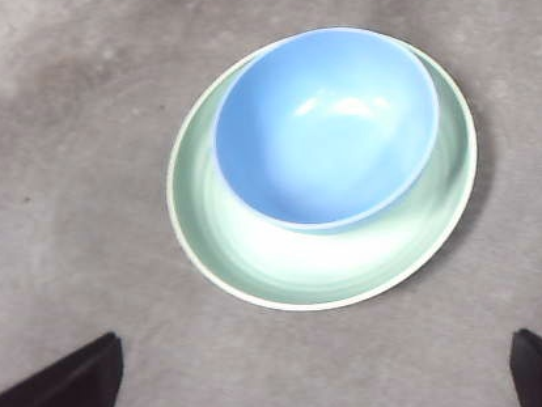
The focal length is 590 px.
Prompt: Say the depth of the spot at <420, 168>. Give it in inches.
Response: The camera is 13.0 in from the spot at <420, 168>.

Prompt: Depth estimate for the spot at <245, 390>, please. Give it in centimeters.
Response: Its depth is about 35.3 cm.

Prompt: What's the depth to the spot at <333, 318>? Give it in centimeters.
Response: Estimated at 35.5 cm.

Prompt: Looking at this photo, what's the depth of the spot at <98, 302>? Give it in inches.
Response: Close to 16.0 in.

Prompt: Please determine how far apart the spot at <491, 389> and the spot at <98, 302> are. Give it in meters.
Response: About 0.255 m apart.

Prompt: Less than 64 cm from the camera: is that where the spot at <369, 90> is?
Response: yes

